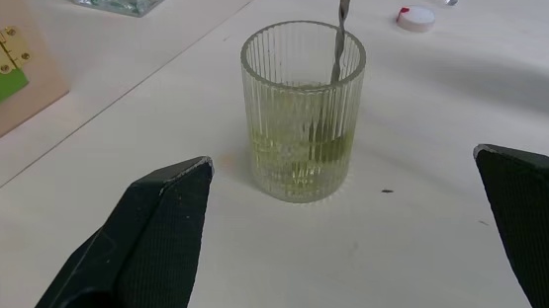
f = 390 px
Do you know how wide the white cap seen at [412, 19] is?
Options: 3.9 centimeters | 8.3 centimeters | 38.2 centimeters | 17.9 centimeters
3.9 centimeters
